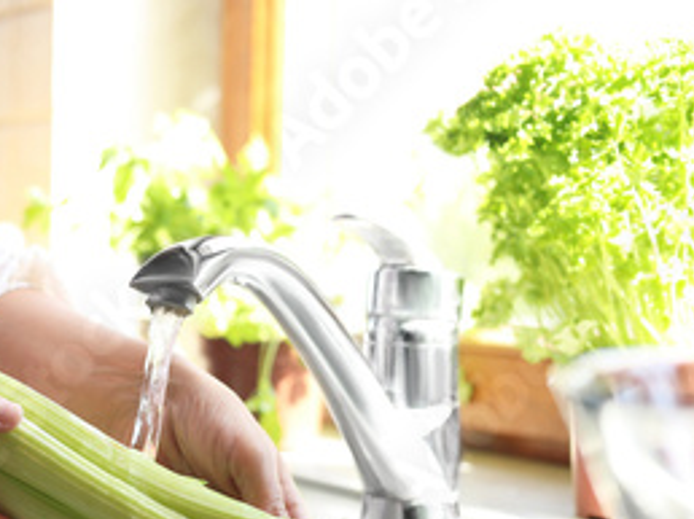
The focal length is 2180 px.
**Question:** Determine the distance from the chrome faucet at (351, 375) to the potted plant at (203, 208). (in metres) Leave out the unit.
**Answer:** 0.43

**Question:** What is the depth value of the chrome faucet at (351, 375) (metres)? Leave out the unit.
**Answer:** 1.25

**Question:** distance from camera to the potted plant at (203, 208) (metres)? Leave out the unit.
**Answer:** 1.66

